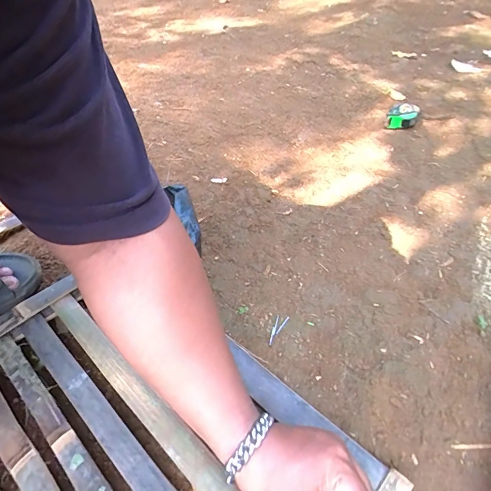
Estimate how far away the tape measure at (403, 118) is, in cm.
83.0
